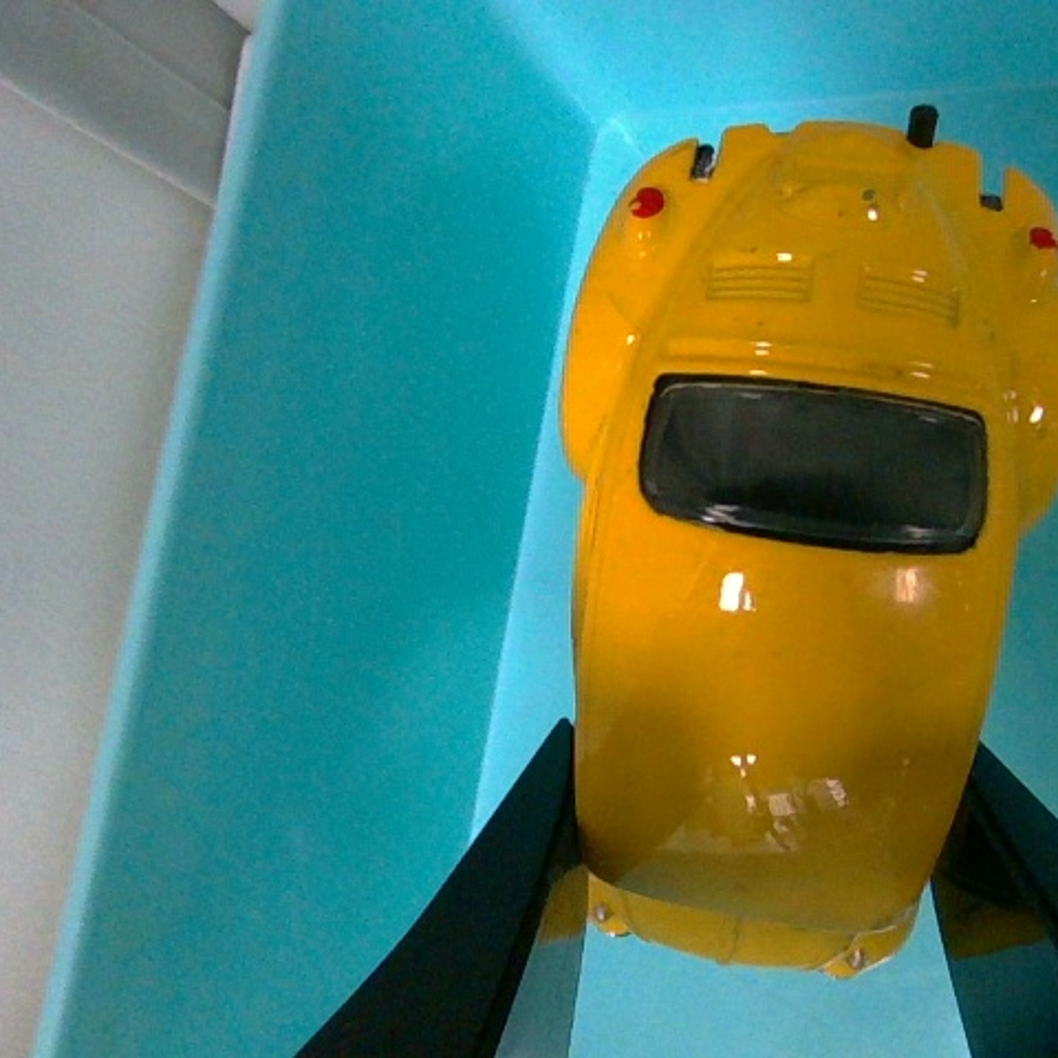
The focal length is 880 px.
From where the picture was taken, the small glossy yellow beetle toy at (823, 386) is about 0.069 meters away.
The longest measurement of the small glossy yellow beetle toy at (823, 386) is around 0.080 meters.
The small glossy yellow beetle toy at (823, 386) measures 0.036 meters across.
